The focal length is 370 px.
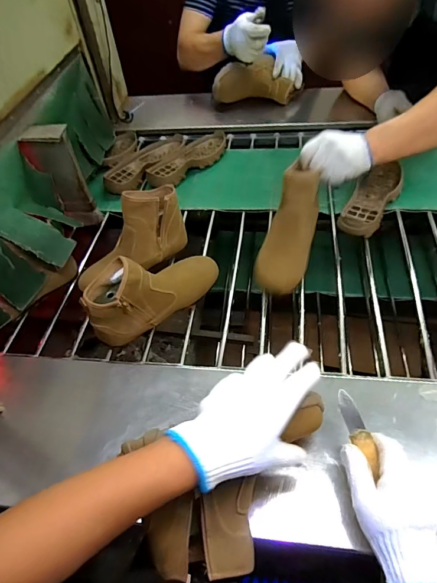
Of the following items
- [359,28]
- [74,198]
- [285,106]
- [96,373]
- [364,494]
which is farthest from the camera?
[285,106]

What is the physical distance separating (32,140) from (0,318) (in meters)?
0.356

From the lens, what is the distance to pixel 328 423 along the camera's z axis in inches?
20.88

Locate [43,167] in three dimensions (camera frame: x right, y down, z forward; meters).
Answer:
(-0.367, -0.258, 0.792)

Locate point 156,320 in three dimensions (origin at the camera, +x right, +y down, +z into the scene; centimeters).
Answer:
(-11.3, 5.6, 66.9)

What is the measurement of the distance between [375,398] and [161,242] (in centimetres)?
49.0

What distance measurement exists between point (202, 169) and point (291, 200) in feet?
1.284

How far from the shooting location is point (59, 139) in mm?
739

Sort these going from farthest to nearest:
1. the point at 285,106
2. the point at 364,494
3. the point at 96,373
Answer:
the point at 285,106
the point at 96,373
the point at 364,494

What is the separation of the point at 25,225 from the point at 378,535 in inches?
28.52

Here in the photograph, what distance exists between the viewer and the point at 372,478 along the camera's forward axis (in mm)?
408

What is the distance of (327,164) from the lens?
27.83 inches

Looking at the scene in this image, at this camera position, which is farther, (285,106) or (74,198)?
(285,106)

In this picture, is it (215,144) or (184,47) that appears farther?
(184,47)

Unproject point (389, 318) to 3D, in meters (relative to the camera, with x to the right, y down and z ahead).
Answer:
(0.494, 0.081, 1.064)

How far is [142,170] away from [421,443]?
2.851 feet

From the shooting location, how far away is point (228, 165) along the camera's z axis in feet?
3.386

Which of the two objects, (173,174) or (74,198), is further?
(173,174)

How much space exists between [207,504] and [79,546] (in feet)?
0.537

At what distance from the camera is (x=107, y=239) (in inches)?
37.63

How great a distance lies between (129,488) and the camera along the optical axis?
317mm

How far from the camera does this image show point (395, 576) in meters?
0.356

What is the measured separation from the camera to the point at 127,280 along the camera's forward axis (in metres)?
0.584
